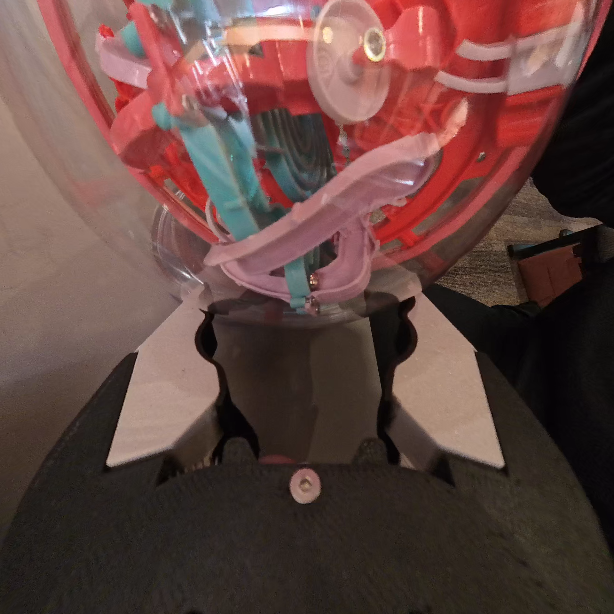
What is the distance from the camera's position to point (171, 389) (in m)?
0.072

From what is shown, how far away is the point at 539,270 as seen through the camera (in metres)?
1.554

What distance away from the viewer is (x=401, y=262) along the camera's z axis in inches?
3.19

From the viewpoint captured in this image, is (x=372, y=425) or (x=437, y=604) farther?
(x=372, y=425)

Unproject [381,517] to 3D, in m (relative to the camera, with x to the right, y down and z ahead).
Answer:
(0.013, 0.037, 0.045)

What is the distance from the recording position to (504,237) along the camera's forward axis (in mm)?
1649

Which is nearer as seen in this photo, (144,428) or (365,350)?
(144,428)

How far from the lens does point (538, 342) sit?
27.1 centimetres

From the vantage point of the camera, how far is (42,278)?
135 millimetres

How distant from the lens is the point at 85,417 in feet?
0.215

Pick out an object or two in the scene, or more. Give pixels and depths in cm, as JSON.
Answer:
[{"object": "sphere", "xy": [315, 149], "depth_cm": 5.8}]

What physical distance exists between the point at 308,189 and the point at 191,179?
2.9 cm

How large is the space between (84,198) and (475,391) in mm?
213

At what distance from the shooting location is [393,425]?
0.230 feet

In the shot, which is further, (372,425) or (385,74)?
(372,425)

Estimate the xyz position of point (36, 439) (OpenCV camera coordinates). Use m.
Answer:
(-0.130, 0.063, 0.123)

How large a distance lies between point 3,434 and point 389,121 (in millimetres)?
197

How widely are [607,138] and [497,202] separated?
0.864 ft
